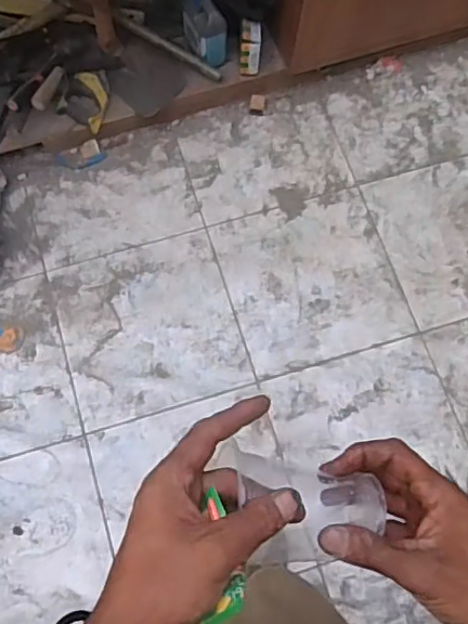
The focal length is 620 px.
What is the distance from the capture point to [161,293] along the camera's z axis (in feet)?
4.770

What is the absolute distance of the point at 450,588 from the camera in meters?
0.381

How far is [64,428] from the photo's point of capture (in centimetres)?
135.3

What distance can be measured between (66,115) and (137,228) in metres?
0.323

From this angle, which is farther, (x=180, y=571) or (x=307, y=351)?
(x=307, y=351)

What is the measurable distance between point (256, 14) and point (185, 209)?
1.586 ft

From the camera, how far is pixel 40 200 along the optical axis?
150.4cm

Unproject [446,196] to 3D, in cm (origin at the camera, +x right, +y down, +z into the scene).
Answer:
(52.2, -28.4, 155.3)

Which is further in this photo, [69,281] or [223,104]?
[223,104]

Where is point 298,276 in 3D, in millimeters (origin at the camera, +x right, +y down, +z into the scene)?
(152, -84, 1488)

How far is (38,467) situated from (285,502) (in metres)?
1.068

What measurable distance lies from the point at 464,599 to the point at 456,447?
1063 millimetres

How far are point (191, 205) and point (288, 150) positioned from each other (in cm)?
29.4

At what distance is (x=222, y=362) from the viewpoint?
55.61 inches

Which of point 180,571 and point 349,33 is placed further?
point 349,33

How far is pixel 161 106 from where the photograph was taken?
1554 mm

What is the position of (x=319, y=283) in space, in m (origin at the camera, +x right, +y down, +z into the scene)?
(0.200, -0.068, 1.482)

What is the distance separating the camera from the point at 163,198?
1548 mm

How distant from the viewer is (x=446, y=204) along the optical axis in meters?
1.546

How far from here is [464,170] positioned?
158.3 centimetres

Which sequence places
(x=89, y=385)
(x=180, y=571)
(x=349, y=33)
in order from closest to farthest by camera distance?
(x=180, y=571), (x=89, y=385), (x=349, y=33)

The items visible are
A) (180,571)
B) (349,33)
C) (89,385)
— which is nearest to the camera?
(180,571)

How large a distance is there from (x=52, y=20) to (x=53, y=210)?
0.464 meters
